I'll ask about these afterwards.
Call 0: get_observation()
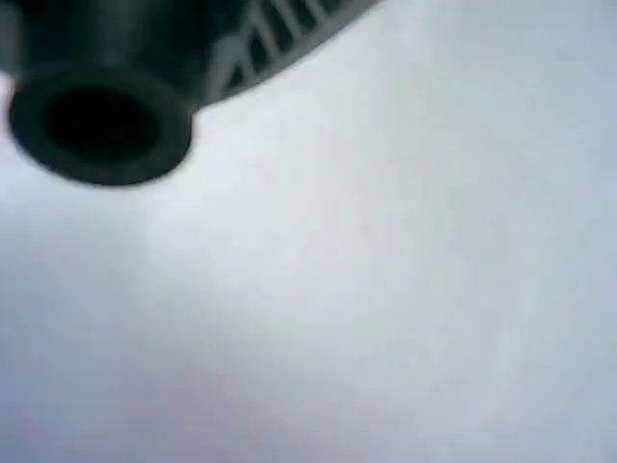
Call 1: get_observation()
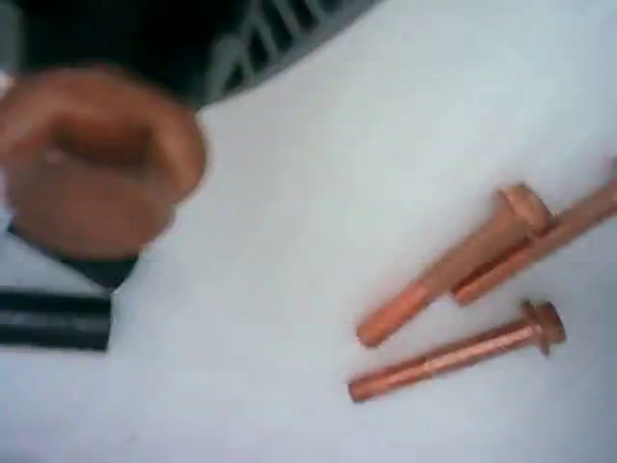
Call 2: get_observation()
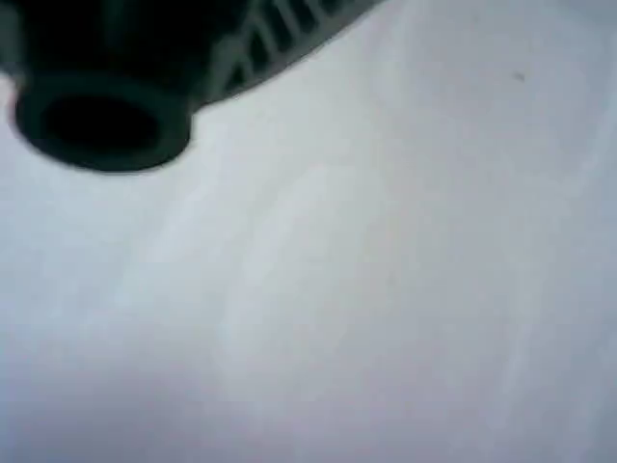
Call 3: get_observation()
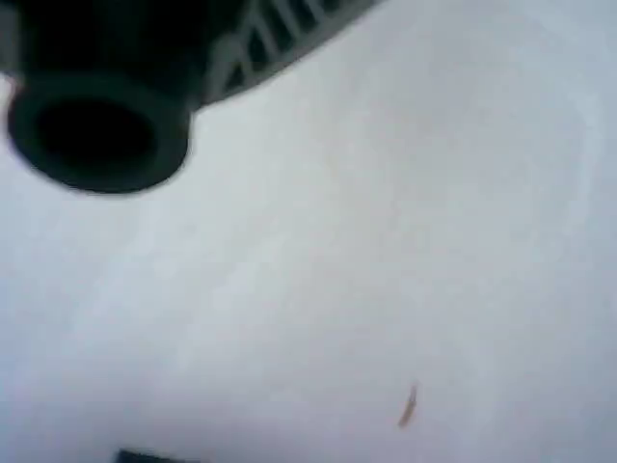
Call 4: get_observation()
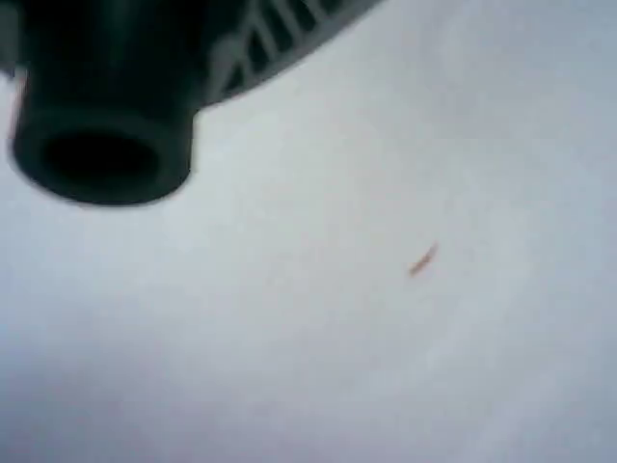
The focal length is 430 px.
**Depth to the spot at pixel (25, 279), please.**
around 193 mm

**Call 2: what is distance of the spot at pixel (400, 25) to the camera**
around 161 mm

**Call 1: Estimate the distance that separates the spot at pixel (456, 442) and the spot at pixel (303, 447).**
around 77 mm

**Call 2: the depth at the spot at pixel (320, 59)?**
around 165 mm

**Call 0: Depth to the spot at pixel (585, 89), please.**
around 122 mm

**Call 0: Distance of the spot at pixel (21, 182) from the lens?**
around 151 mm

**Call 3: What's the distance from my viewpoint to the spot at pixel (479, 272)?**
around 201 mm

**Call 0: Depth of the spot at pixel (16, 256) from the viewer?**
around 169 mm

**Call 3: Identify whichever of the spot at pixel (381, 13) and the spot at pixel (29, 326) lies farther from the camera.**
the spot at pixel (29, 326)

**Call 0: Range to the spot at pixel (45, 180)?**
around 150 mm

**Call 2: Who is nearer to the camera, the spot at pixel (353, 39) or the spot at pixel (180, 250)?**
the spot at pixel (353, 39)

